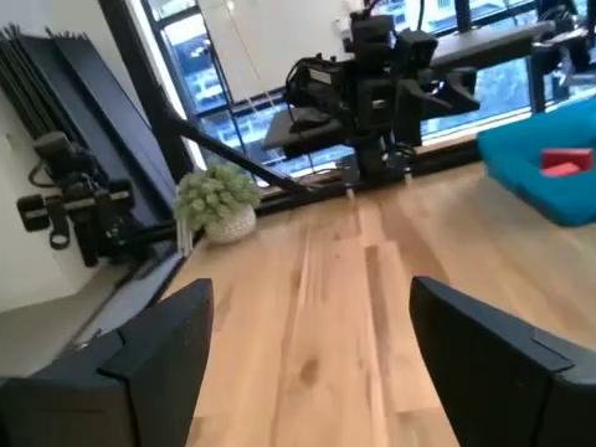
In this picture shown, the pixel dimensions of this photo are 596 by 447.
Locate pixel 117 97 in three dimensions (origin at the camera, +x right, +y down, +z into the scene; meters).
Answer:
(-1.414, -0.984, 3.064)

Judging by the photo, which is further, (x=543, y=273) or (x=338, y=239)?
(x=338, y=239)

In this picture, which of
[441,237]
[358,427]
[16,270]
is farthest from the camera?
[16,270]

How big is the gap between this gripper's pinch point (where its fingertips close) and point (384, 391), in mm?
271

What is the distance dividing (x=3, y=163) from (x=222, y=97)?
1779 millimetres

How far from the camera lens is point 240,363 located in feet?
1.388

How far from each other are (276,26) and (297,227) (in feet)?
10.056

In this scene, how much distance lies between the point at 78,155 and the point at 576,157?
82.7cm

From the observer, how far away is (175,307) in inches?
3.36

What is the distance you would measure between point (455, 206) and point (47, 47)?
9.887ft

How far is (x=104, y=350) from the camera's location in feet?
0.217

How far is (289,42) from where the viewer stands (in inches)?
132.01

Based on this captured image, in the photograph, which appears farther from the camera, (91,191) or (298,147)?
(298,147)

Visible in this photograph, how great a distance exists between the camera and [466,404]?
82mm

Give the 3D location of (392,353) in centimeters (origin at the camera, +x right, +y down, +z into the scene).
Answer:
(8.7, 12.1, 37.8)

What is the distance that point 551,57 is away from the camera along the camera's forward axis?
9.111 feet

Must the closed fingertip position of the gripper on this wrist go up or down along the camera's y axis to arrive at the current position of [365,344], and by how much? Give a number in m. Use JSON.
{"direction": "down", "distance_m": 0.100}

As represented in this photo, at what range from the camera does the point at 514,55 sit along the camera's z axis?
1.088 m

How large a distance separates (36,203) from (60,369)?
29.87 inches

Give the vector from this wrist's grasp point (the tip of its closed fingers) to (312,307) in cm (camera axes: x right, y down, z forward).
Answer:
(1.1, 8.0, 36.9)

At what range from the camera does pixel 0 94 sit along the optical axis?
8.713 feet

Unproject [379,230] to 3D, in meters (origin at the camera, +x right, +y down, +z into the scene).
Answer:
(0.120, 0.010, 0.607)

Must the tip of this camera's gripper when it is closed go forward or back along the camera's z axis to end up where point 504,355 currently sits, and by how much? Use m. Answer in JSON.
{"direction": "back", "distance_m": 0.040}

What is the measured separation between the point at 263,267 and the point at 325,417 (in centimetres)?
29.8

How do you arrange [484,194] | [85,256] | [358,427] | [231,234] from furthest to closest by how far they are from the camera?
[85,256] > [231,234] > [484,194] > [358,427]

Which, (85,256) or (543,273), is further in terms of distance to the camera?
(85,256)

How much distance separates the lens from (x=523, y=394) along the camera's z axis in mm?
66
